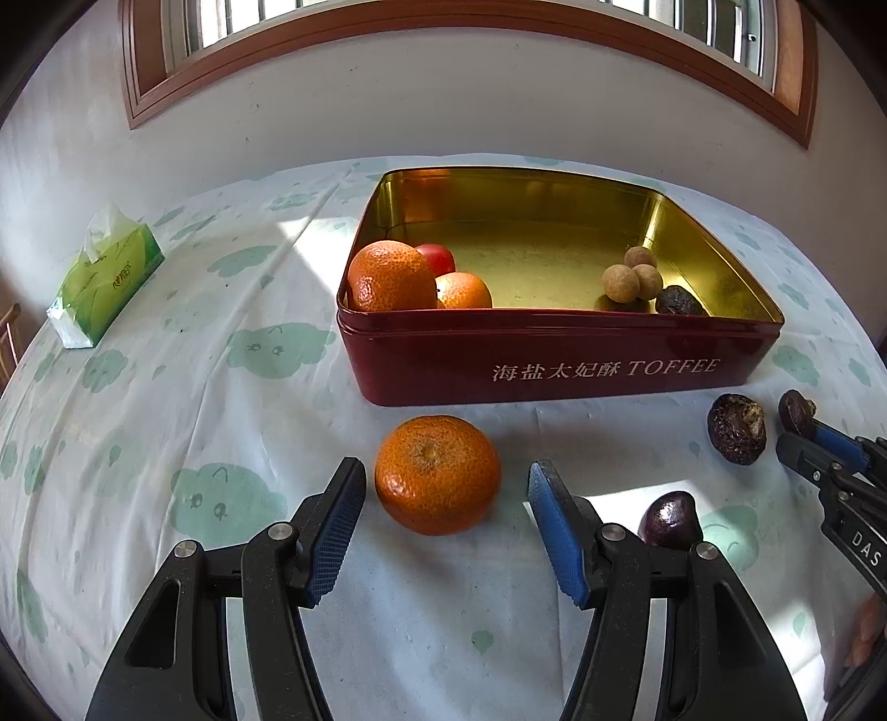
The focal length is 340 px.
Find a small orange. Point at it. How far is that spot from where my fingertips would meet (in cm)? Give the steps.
Where the fingertips would meet: pixel (445, 464), depth ≈ 13.1 cm
Small orange: pixel (438, 471), depth ≈ 9.8 cm
Ahead = object depth − fingertip depth = 9.8 − 13.1 = -3.3 cm
Right of the fingertips ≈ -0.2 cm
Down from the fingertips ≈ -0.6 cm
Distance = √(ahead² + right² + down²) = √((-3.3)² + (-0.2)² + (-0.6)²) = 3.4 cm
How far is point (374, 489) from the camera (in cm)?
12.4
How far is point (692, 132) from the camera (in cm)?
38.9
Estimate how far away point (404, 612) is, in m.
0.095
